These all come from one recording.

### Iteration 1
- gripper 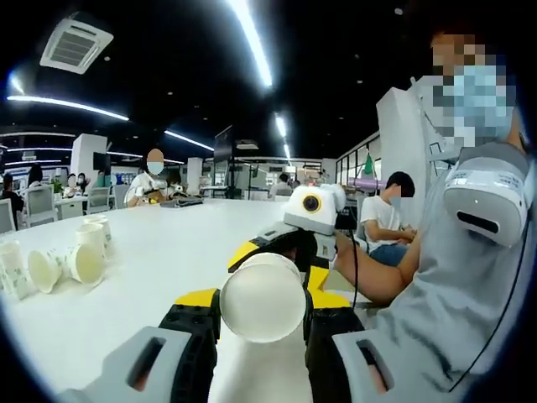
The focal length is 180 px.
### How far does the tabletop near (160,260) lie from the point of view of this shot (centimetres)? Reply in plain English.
The tabletop near (160,260) is at a depth of 32.3 centimeters.


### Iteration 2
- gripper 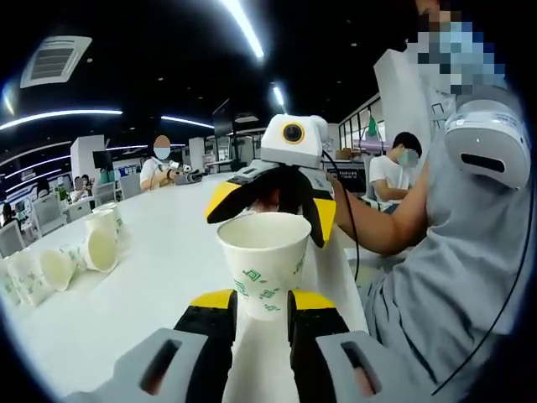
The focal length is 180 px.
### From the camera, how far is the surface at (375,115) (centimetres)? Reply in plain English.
The depth of the surface at (375,115) is 372.3 centimeters.


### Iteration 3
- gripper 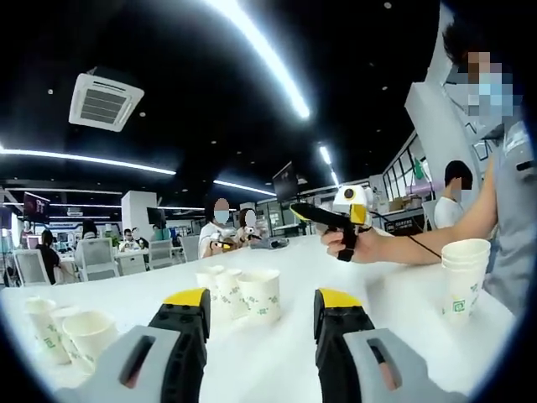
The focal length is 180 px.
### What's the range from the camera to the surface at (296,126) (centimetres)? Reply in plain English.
The z-distance from the camera to the surface at (296,126) is 317.5 centimeters.


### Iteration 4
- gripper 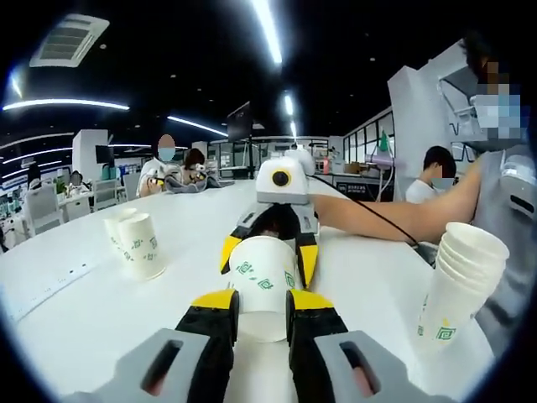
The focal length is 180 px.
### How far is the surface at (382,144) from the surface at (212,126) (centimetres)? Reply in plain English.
The real-world distance between the surface at (382,144) and the surface at (212,126) is approximately 467.1 centimeters.

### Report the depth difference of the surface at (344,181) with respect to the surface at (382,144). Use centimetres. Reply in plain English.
The camera's distance to the surface at (344,181) is greater than its distance to the surface at (382,144) by 54.3 centimeters.

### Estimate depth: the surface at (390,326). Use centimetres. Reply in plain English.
The camera is separated from the surface at (390,326) by 11.0 centimeters.

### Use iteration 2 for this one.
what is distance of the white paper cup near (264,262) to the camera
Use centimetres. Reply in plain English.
The white paper cup near (264,262) appears at a camera distance of 11.6 centimeters.

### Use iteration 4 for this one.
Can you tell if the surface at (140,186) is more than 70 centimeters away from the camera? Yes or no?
Yes

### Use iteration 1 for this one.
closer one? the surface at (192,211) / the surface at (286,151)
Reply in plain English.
Between the surface at (192,211) and the surface at (286,151), the lens is nearest to the surface at (192,211).

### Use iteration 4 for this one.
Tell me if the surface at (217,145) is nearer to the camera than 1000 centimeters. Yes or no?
Yes

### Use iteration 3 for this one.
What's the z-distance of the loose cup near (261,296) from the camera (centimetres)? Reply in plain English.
The scene depth at the loose cup near (261,296) is 23.7 centimeters.

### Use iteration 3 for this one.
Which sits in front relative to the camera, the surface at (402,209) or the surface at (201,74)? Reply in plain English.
Out of the surface at (402,209) and the surface at (201,74), closest to the camera is the surface at (201,74).

